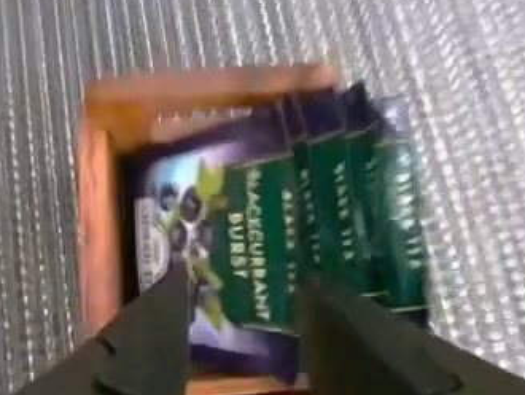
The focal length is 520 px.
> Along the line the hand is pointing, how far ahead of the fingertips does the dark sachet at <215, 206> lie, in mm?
35
